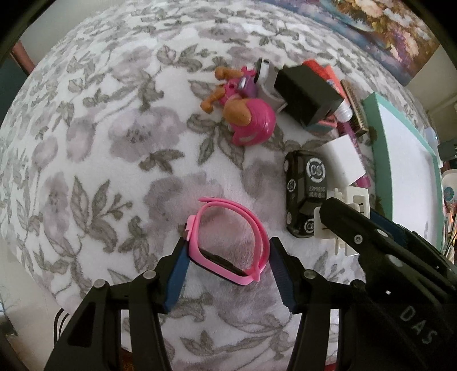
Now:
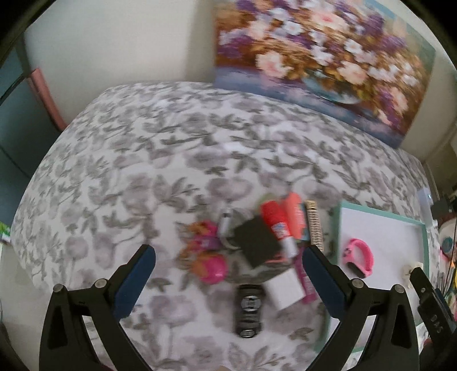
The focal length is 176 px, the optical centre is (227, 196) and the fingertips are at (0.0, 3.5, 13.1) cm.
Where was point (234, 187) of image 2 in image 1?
[260, 54]
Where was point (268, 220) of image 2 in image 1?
[318, 74]
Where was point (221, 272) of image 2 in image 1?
[268, 123]
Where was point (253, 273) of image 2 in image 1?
[300, 140]
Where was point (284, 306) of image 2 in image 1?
[349, 181]
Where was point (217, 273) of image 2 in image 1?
[265, 123]
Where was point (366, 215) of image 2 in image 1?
[393, 117]
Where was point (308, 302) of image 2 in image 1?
[365, 186]
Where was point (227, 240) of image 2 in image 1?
[267, 89]
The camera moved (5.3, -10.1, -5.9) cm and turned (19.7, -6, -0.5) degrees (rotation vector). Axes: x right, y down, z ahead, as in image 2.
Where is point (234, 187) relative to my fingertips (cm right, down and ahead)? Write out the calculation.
In image 1: (260, 54)
Lens distortion: too large to triangulate
Estimated depth ≈ 27.5 cm
Right of the camera = (x - centre x) × depth / focal length = (234 - 227) × 27.5 / 176 = 1.1 cm
Down from the camera = (y - centre y) × depth / focal length = (187 - 196) × 27.5 / 176 = -1.4 cm
From the fingertips = (right, down, depth) - fingertips = (1.1, -1.4, 27.5) - (0.0, 3.5, 13.1) = (1.1, -4.9, 14.4) cm
Between the fingers? no
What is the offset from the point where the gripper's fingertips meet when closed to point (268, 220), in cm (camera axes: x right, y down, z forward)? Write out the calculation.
In image 1: (318, 74)
Lens distortion: too large to triangulate
Estimated depth ≈ 21.2 cm
Right of the camera ≈ 5.1 cm
Down from the camera ≈ 3.0 cm
From the fingertips = (right, down, depth) - fingertips = (5.1, 3.0, 21.2) - (0.0, 3.5, 13.1) = (5.1, -0.5, 8.1) cm
Between the fingers? no
